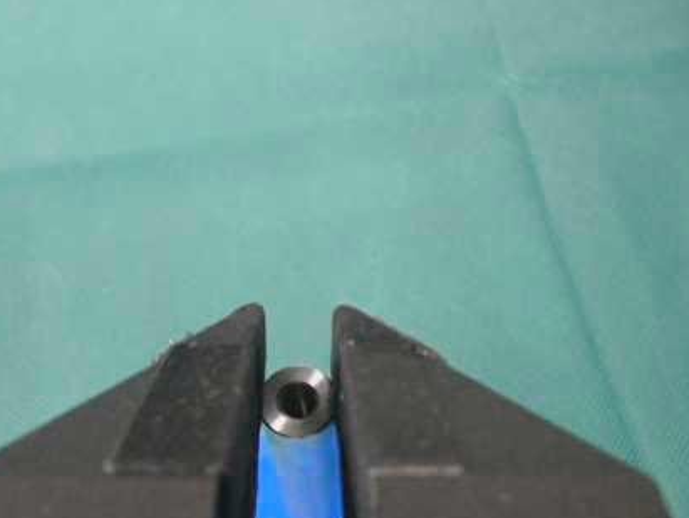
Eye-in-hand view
(1) How much more distant from the viewpoint is pixel <173, 118> than pixel <492, 513> in meters? A rough figure will do. Number only.
Solution: 0.27
(2) Can you tell how far pixel <356, 180> is from the camera in meters? A rough figure will do. Number only.
Solution: 0.34
(3) Is pixel <362, 269> located more distant from the camera compared to pixel <118, 41>? Yes or no?
Solution: No
(4) Estimate the distance between the camera and pixel <654, 136>. Report lengths in meters. A rough figure will do. Number only.
Solution: 0.34
(5) What's the camera's distance to pixel <82, 101> in meters? A rough figure will do. Number only.
Solution: 0.36
(6) How far is pixel <118, 41> to pixel <173, 118> in meters? A rough figure will do. Number only.
Solution: 0.04
(7) Could you tell me how far apart pixel <492, 513> and pixel <356, 180> really are in meters? A rough figure will do. Number only.
Solution: 0.25
